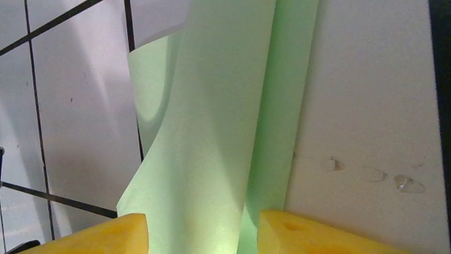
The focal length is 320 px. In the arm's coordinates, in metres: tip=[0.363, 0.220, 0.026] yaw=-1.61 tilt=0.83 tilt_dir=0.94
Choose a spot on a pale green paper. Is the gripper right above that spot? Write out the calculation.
Pale green paper: pixel (189, 184)
Where the gripper would land: (208, 225)
Error right in the image ~ -0.007 m
Error up in the image ~ 0.012 m
Image right, in the arm's axes = (cos(yaw), sin(yaw)) = (cos(-1.61), sin(-1.61)) = (-0.039, -0.999)
Image up, in the arm's axes = (-sin(yaw), cos(yaw)) = (0.999, -0.039)
Move = error right * image right + error up * image up = -0.007 * (-0.039, -0.999) + 0.012 * (0.999, -0.039) = (0.012, 0.007) m
Target = tip + move = (0.363, 0.220) + (0.012, 0.007) = (0.375, 0.227) m
Length of the move = sqrt(0.012**2 + 0.007**2) = 0.014 m
Lined up (within 0.02 m)? 0.014 < 0.02, so yes
